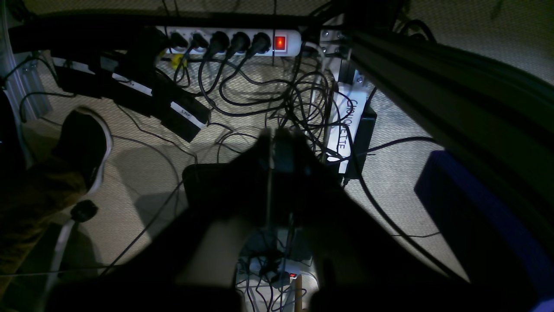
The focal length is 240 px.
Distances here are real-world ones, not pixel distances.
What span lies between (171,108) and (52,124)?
1.344 ft

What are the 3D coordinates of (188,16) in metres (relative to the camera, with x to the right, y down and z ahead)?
(-0.223, -0.338, 0.557)

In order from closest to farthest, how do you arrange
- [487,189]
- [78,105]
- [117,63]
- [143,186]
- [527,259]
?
1. [527,259]
2. [487,189]
3. [117,63]
4. [78,105]
5. [143,186]

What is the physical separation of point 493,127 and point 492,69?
4.8 cm

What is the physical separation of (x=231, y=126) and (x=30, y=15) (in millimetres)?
511

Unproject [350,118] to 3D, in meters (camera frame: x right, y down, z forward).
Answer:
(0.177, -0.102, 0.600)

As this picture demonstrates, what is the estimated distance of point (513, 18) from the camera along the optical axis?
0.589 m

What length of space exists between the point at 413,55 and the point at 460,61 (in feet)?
0.215

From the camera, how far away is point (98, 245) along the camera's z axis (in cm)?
96.5

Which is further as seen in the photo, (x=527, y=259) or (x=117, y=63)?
(x=117, y=63)

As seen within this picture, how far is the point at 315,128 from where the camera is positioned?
65.9cm

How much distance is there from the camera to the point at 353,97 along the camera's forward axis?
570mm

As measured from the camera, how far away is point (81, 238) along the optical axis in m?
0.950

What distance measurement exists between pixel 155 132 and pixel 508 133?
76.4 centimetres

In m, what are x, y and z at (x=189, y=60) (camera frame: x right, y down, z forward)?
(-0.224, -0.237, 0.570)

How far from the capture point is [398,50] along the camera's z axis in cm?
28.5

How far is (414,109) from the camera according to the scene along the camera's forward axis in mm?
246

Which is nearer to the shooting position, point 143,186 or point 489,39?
point 489,39

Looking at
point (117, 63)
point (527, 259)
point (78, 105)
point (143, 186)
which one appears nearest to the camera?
point (527, 259)

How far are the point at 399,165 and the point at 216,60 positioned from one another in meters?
0.639

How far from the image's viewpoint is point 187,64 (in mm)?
587

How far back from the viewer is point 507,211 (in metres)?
0.140

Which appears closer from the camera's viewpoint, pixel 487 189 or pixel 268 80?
pixel 487 189
